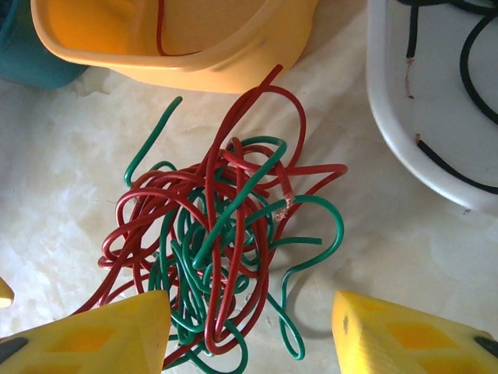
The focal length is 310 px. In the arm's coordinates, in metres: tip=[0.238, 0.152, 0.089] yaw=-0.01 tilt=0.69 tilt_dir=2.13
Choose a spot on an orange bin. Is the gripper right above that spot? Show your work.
Orange bin: pixel (219, 46)
Going straight down, the gripper lands at: (310, 271)
Offset right in the picture: about -0.018 m
Offset up in the picture: about 0.096 m
Picture right, in the arm's axes = (cos(yaw), sin(yaw)) = (cos(-0.01), sin(-0.01)) = (1.000, -0.010)
Picture up, in the arm's axes = (-sin(yaw), cos(yaw)) = (0.010, 1.000)
Move = offset right * picture right + offset up * picture up = -0.018 * (1.000, -0.010) + 0.096 * (0.010, 1.000) = (-0.017, 0.096) m
Target = tip + move = (0.238, 0.152) + (-0.017, 0.096) = (0.221, 0.248) m
Distance to move = sqrt((-0.017)^2 + 0.096^2) = 0.097 m
Lined up (within 0.02 m)? 0.097 >= 0.02, so no
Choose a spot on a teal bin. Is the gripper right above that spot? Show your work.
Teal bin: pixel (28, 64)
Going straight down, the gripper lands at: (310, 271)
Offset right in the picture: about -0.190 m
Offset up in the picture: about 0.140 m
Picture right, in the arm's axes = (cos(yaw), sin(yaw)) = (cos(-0.01), sin(-0.01)) = (1.000, -0.010)
Picture up, in the arm's axes = (-sin(yaw), cos(yaw)) = (0.010, 1.000)
Move = offset right * picture right + offset up * picture up = -0.190 * (1.000, -0.010) + 0.140 * (0.010, 1.000) = (-0.189, 0.142) m
Target = tip + move = (0.238, 0.152) + (-0.189, 0.142) = (0.049, 0.294) m
Distance to move = sqrt((-0.189)^2 + 0.142^2) = 0.236 m
Lined up (within 0.02 m)? 0.236 >= 0.02, so no
